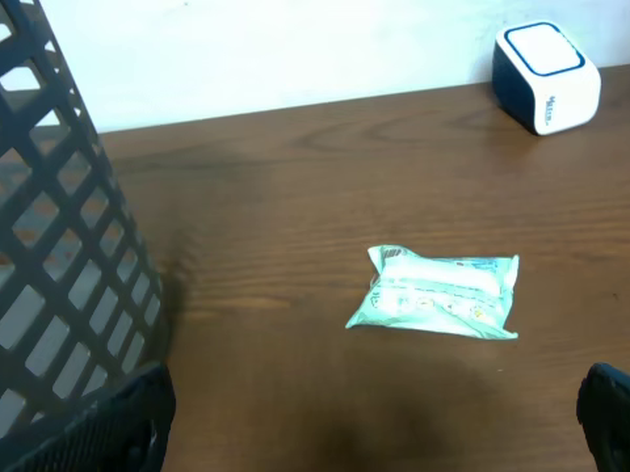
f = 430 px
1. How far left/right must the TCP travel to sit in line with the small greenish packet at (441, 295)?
It comes to 5.0 cm to the right.
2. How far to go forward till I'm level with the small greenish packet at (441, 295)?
19.6 cm or so.
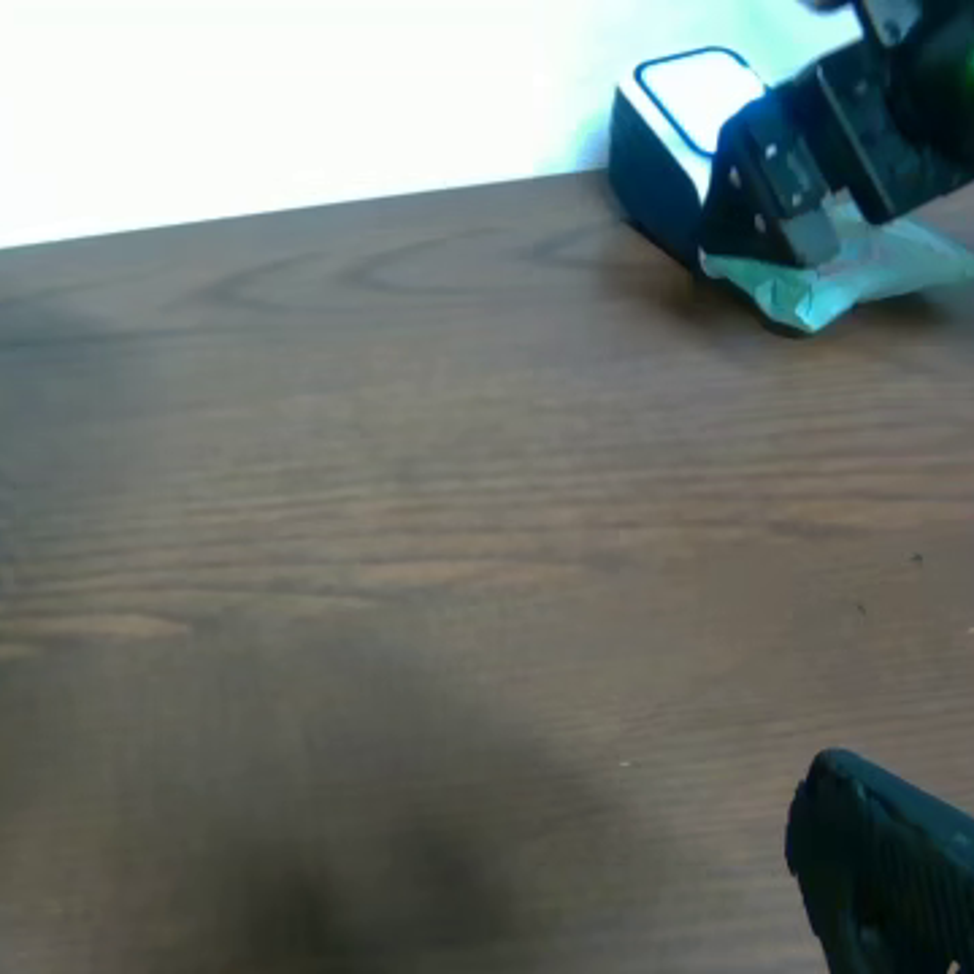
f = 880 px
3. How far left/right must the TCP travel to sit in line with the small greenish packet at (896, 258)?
It comes to 26.0 cm to the right.
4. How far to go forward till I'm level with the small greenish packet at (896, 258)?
36.6 cm or so.
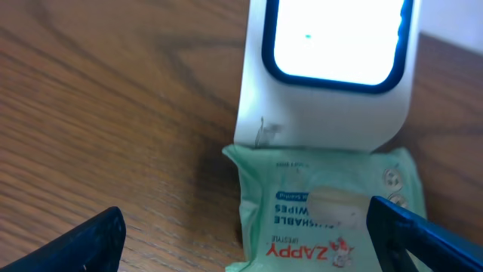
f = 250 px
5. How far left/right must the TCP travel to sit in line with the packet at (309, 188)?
It comes to 4.3 cm to the right.
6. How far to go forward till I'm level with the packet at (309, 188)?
5.0 cm or so.
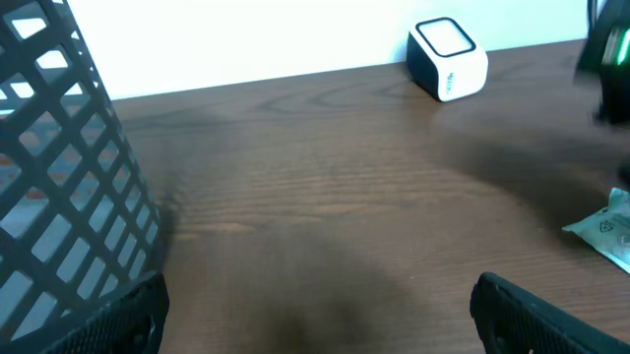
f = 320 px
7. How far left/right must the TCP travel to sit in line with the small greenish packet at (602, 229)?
It comes to 26.6 cm to the right.
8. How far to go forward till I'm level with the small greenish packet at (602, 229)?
17.4 cm or so.
